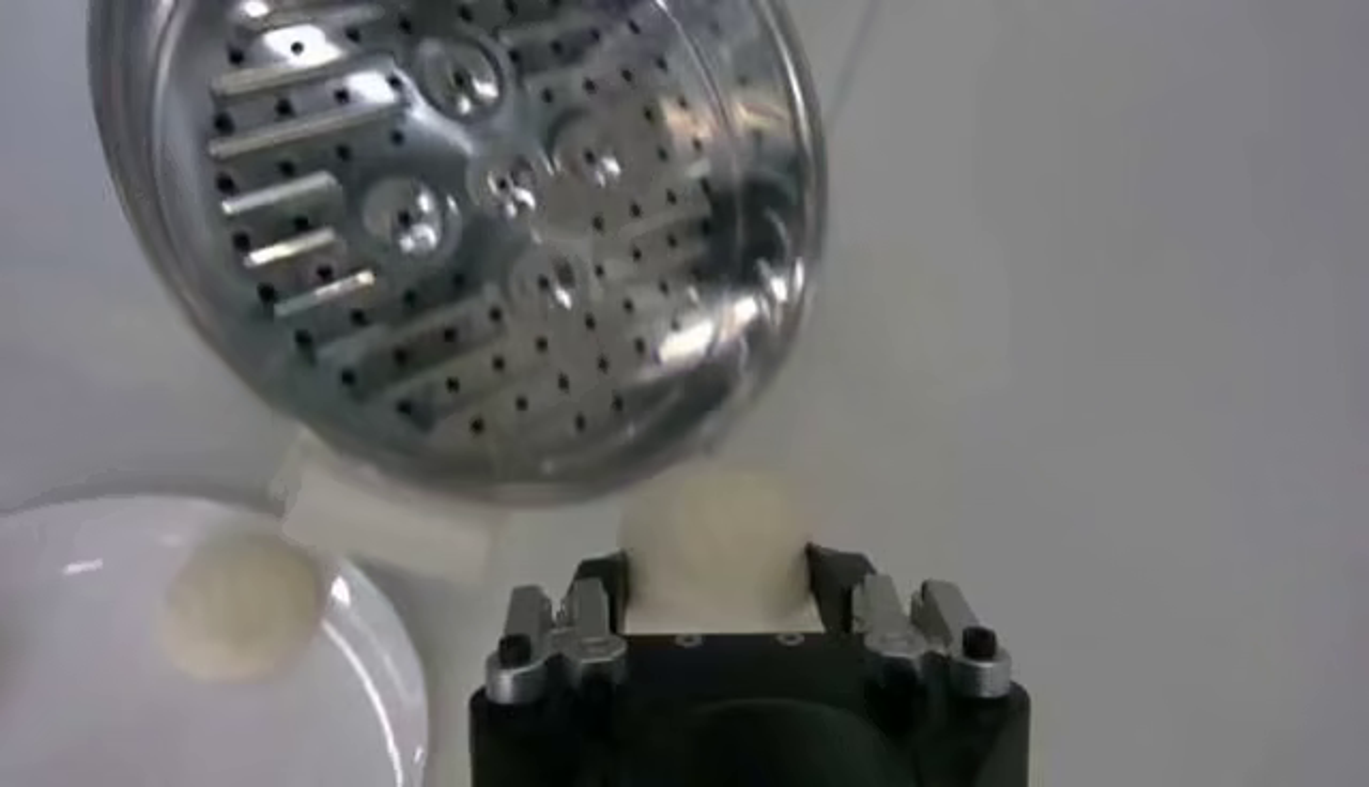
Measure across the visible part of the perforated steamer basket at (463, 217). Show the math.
Real span ~ 28.3 cm
Edges: (144, 252), (820, 252)
Span in pixels = 820 - 144 = 676 px
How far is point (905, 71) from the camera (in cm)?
56.0
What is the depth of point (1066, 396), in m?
0.63
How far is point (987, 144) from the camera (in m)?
0.56
